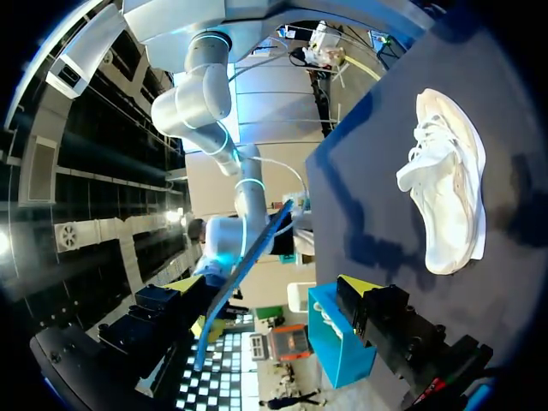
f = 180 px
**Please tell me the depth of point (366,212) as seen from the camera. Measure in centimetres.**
Point (366,212) sits about 50.3 centimetres away.

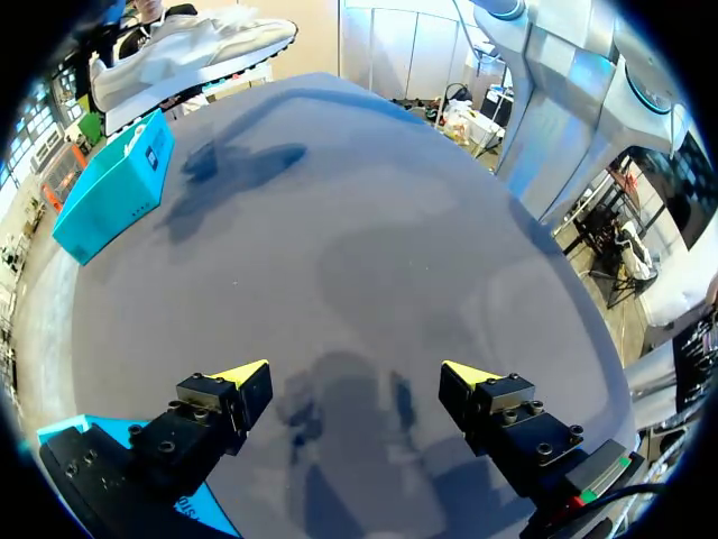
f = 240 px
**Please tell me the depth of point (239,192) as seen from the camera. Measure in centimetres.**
Point (239,192) sits about 35.1 centimetres away.

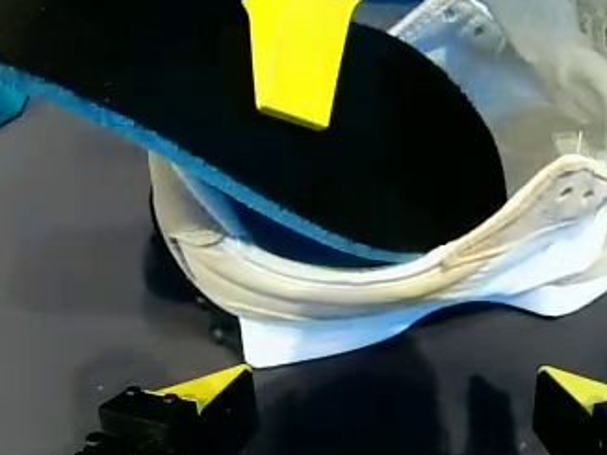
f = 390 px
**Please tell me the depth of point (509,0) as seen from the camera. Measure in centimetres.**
Point (509,0) sits about 9.9 centimetres away.

